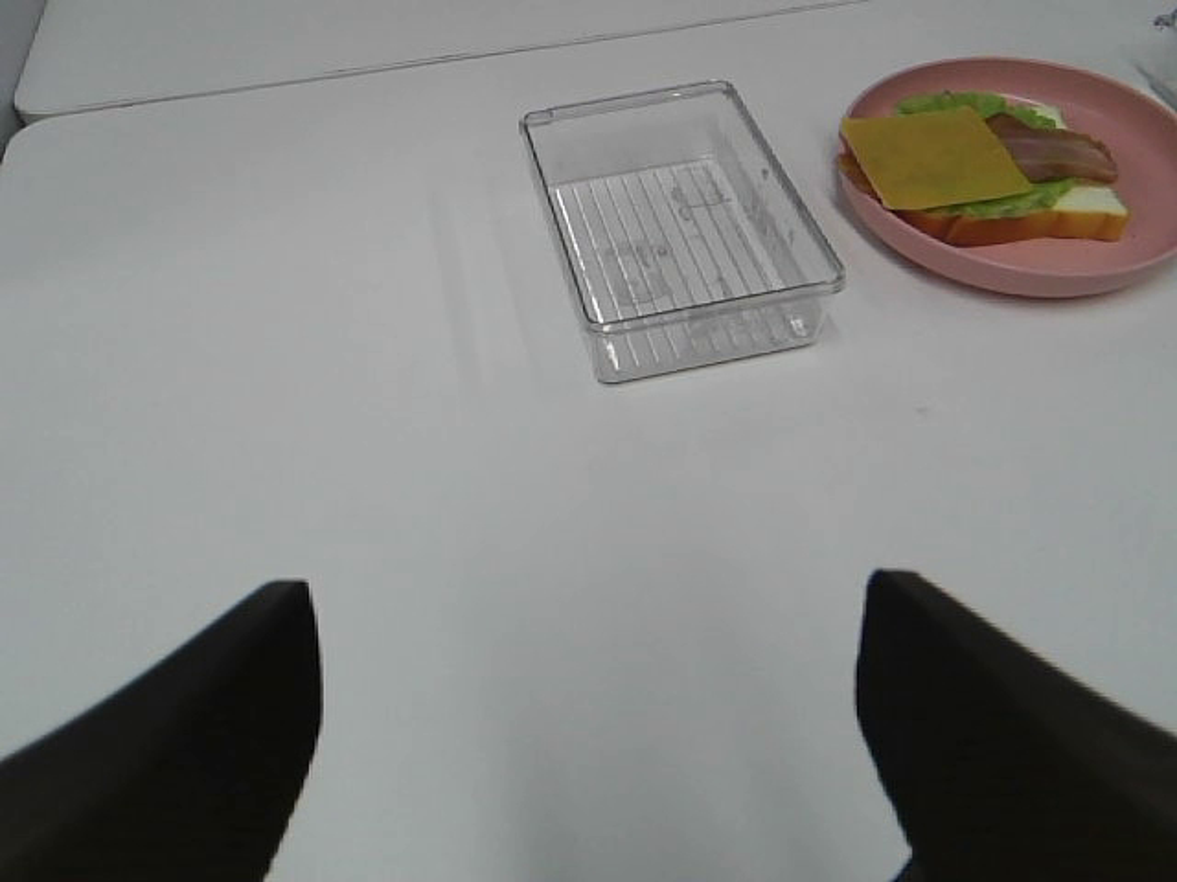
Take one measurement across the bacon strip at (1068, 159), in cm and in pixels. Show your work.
Actual span ≈ 6.7 cm
Opposite edges: (1003, 143), (1117, 172)
Span in the image = sqrt((1117 - 1003)^2 + (172 - 143)^2) = 118 px
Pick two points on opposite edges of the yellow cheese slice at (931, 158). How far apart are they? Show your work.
Actual span ≈ 8.4 cm
Opposite edges: (861, 165), (1006, 151)
Span in the image = sqrt((1006 - 861)^2 + (165 - 151)^2) = 146 px
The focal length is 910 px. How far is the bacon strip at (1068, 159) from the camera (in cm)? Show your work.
Depth = focal length * actual span / span in the image = 910 * 6.7 / 118 = 51.7 cm
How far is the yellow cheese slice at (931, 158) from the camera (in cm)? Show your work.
Depth = focal length * actual span / span in the image = 910 * 8.4 / 146 = 52.4 cm
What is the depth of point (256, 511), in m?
0.43
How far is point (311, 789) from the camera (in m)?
0.34
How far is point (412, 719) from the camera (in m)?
0.36
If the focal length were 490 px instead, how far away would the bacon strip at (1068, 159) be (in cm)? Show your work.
Depth = focal length * actual span / span in the image = 490 * 6.7 / 118 = 27.8 cm
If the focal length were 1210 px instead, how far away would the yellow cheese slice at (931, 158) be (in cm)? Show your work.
Depth = focal length * actual span / span in the image = 1210 * 8.4 / 146 = 69.6 cm
